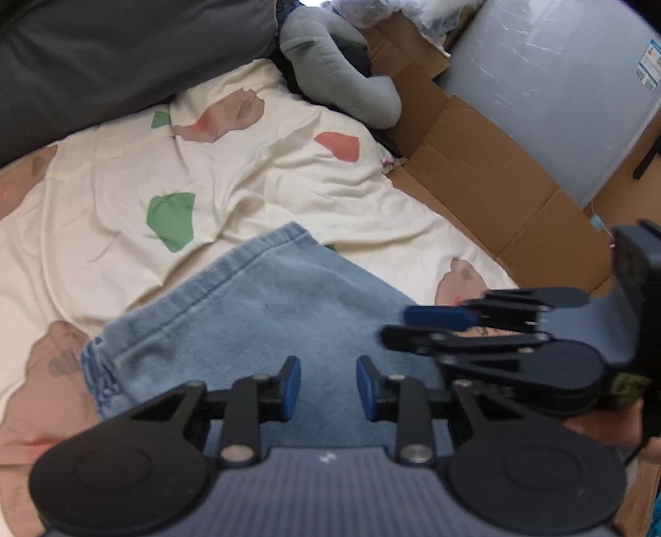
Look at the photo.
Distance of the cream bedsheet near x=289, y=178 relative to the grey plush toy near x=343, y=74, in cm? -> 20.9 centimeters
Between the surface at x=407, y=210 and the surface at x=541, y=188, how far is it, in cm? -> 31.3 centimeters
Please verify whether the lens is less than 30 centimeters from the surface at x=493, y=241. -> No
